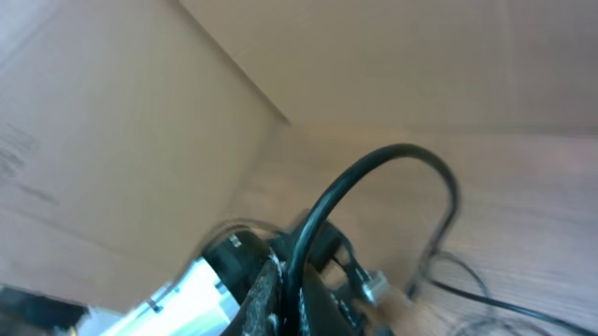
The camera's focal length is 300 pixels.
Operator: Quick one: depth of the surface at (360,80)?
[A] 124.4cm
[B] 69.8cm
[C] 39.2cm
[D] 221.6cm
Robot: B
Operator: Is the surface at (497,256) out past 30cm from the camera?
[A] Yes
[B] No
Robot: A
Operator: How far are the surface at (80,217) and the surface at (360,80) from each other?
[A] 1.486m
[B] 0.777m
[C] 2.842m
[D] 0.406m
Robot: B
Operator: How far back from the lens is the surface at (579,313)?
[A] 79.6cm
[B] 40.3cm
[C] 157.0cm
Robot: B
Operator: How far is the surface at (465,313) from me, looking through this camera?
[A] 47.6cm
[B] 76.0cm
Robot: A
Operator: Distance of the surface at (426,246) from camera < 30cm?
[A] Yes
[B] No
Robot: B
